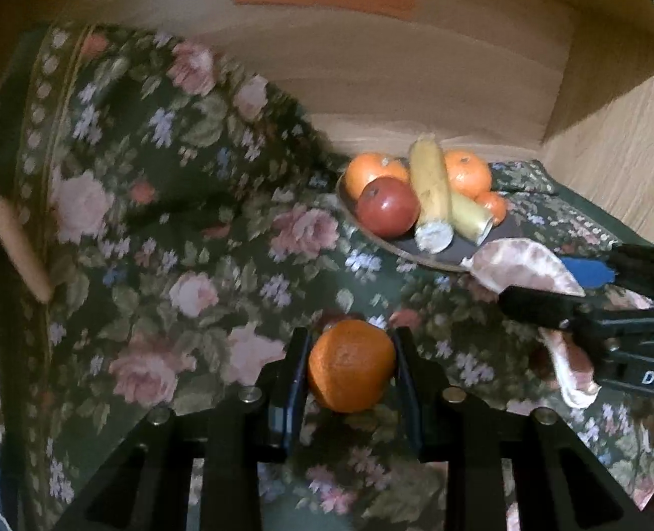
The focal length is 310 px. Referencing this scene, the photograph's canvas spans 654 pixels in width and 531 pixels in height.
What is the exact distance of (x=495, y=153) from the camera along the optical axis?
43.4 cm

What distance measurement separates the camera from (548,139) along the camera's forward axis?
0.414 meters

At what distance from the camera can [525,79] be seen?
1.121ft

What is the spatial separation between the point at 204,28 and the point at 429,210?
0.965 ft

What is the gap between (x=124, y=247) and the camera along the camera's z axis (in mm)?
214

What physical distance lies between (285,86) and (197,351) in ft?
0.946

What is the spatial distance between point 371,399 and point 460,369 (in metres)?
0.109

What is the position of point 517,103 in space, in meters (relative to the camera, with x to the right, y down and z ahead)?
(0.297, -0.258, 0.373)

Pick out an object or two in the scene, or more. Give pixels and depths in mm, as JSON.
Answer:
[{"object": "small orange", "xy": [352, 364], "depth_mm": 94}]

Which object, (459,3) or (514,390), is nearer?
(514,390)

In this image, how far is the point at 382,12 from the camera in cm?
25.9

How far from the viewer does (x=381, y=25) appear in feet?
0.892

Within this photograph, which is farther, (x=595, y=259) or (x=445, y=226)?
(x=445, y=226)

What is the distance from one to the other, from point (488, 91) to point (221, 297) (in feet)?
1.435

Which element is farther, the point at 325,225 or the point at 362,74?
the point at 362,74

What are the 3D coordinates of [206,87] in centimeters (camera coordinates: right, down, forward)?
(-9.7, -13.7, 19.9)

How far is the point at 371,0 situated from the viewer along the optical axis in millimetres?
247

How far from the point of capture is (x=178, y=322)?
185mm
